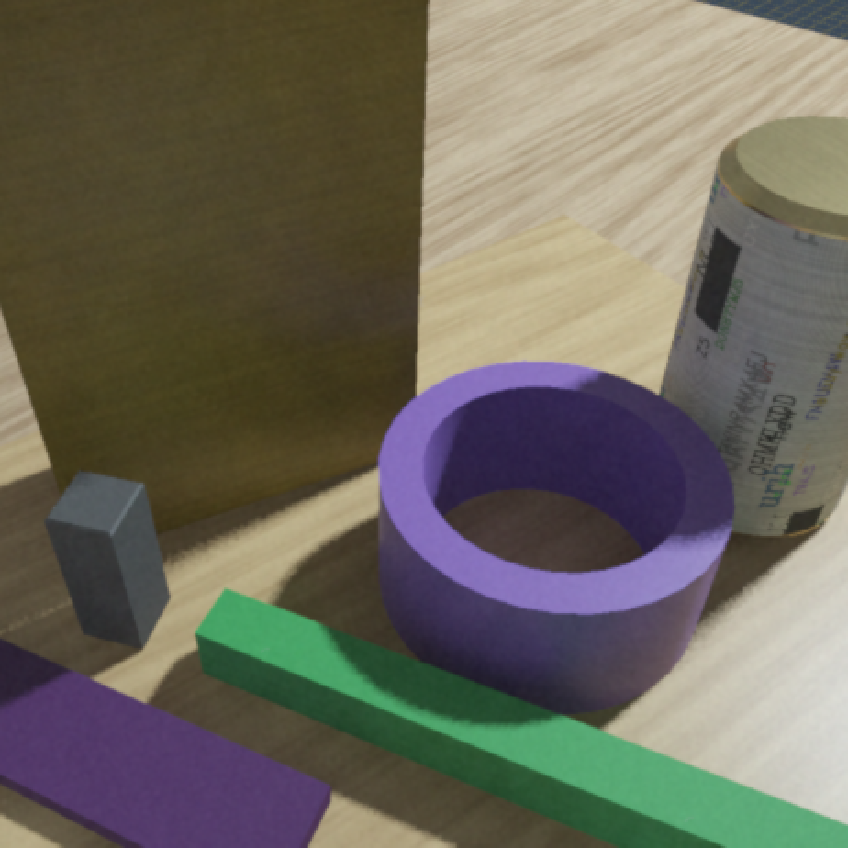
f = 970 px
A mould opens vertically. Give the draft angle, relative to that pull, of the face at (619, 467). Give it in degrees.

0

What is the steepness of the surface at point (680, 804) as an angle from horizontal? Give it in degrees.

0

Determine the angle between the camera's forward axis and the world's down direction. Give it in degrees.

47

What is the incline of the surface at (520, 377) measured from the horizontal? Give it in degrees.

1

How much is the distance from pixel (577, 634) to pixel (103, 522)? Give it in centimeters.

13.0

